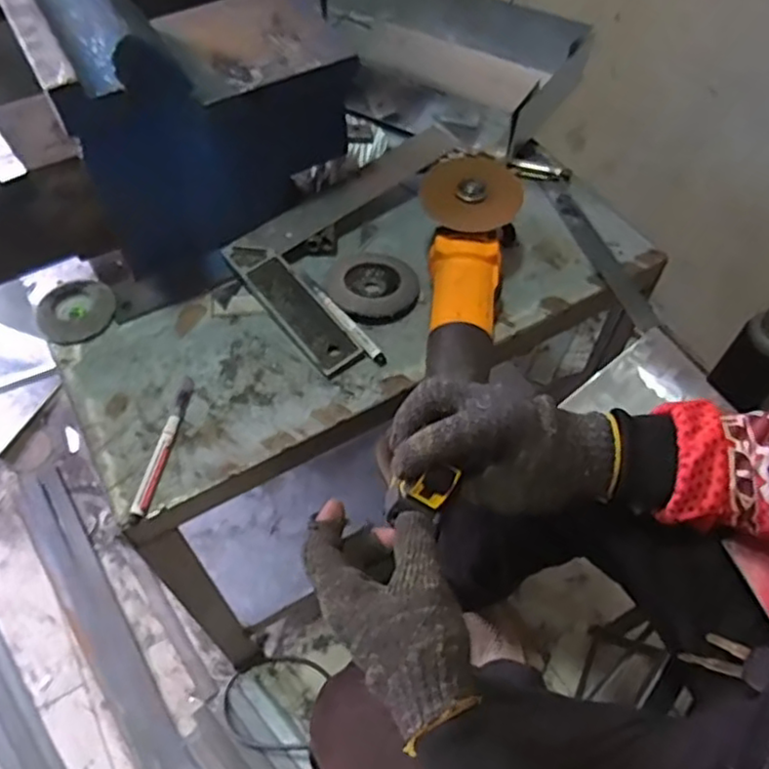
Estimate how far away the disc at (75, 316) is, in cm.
68.2
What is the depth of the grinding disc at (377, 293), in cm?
69.7
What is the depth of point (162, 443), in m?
0.59
